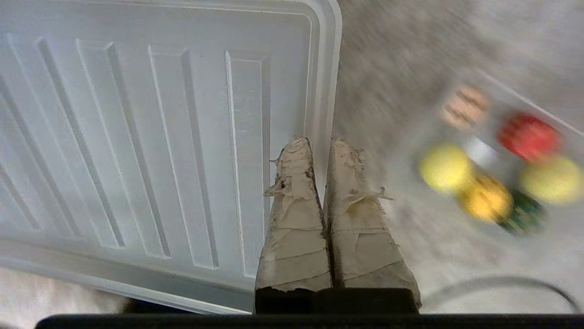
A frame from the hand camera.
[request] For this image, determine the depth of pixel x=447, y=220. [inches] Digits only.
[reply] 18.7
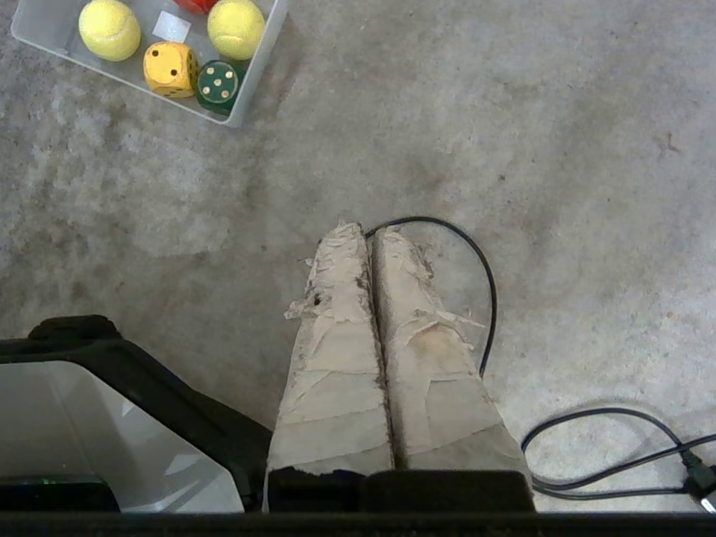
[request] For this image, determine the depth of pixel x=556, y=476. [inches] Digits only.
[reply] 24.5
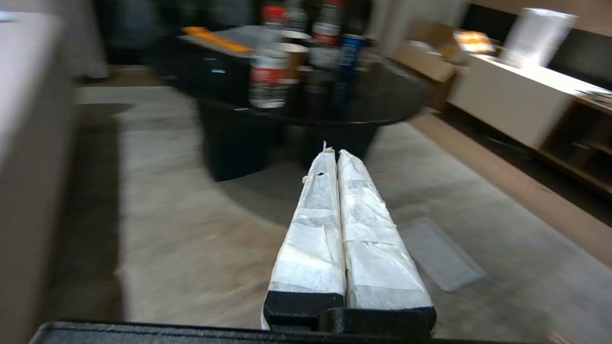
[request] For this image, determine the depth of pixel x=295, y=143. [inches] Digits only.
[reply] 57.1
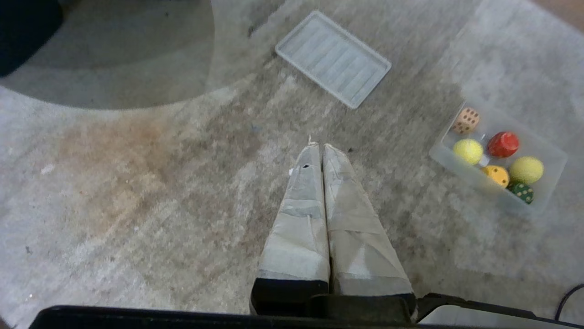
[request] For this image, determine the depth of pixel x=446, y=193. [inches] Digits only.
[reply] 27.9
